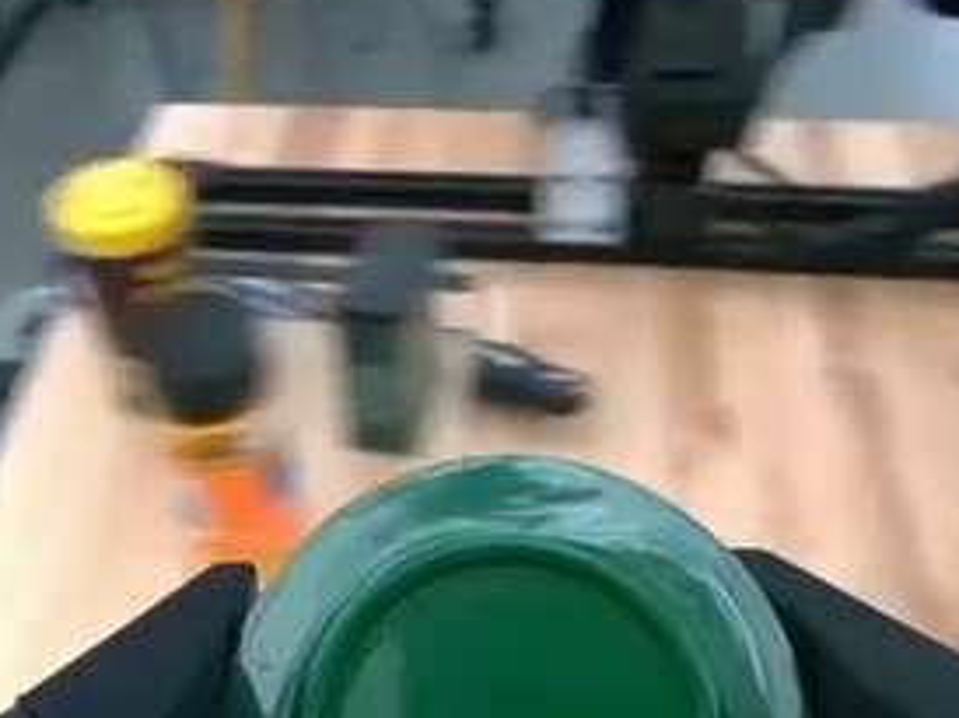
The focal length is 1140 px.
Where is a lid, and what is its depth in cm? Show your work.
Pixel: (117, 204)
Edge pixels: (51, 218), (190, 195)
Size in the image = √((190 − 51)² + (218 − 195)²) = 141 px
Physical size ≈ 5.4 cm
Depth = focal length × physical size / size in the image = 1140 × 5.4 / 141 = 43.7 cm
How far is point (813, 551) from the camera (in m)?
0.623
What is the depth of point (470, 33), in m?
2.450
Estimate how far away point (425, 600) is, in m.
0.082
